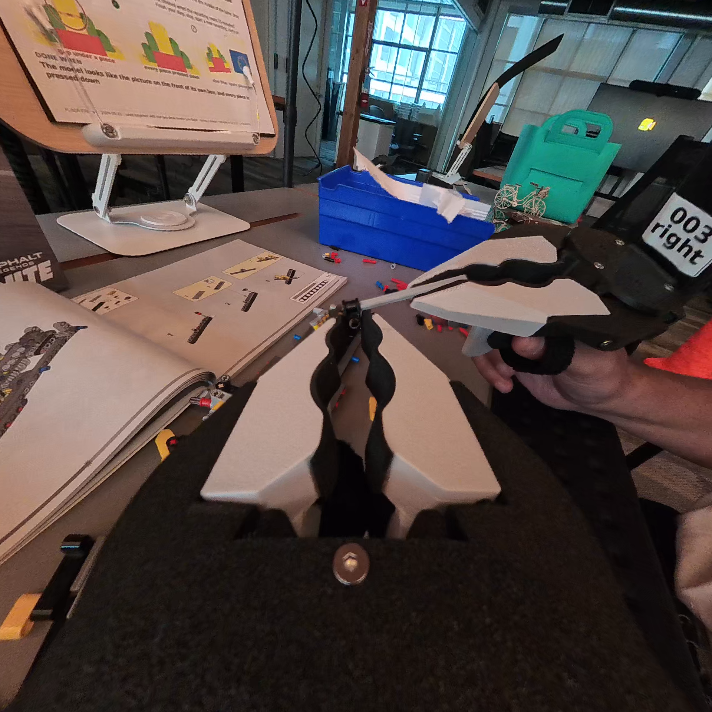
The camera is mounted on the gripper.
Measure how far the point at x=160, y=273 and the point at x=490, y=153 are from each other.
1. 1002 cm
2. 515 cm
2. 515 cm
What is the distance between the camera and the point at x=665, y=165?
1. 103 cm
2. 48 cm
1. 103 cm
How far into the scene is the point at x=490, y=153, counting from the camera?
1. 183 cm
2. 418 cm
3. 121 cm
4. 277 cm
2. 418 cm
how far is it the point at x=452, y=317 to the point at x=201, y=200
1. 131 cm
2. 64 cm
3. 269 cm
2. 64 cm
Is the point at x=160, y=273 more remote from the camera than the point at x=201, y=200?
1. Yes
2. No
2. No
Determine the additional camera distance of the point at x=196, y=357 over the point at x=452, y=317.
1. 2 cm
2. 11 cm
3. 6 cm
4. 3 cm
2. 11 cm
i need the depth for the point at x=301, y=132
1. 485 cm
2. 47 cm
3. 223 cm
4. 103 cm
1. 485 cm
